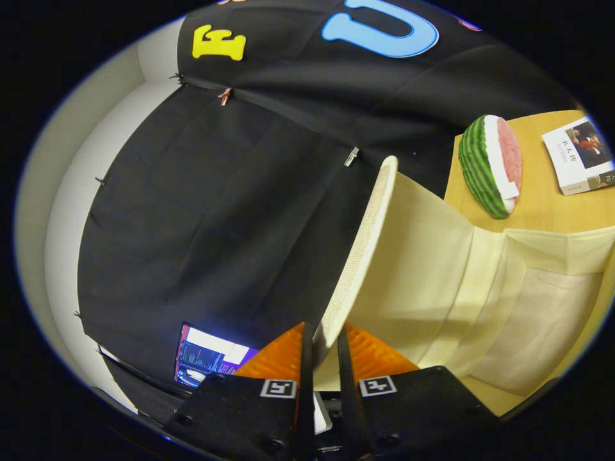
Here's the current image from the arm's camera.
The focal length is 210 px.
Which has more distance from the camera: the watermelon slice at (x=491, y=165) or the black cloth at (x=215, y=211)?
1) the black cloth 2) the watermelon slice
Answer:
1
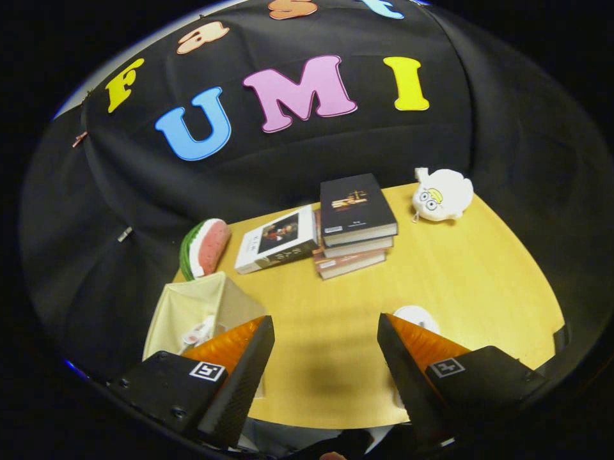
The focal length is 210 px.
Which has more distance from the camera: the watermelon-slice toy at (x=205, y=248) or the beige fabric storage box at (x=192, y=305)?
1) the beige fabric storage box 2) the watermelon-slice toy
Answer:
2
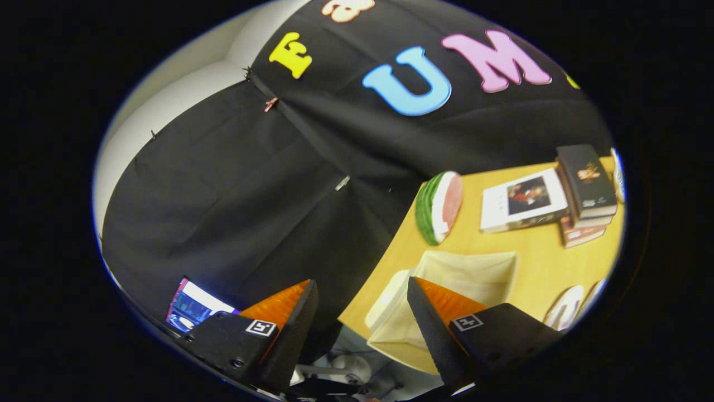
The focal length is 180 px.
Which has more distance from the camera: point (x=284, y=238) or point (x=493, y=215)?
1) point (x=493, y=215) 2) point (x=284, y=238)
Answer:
2
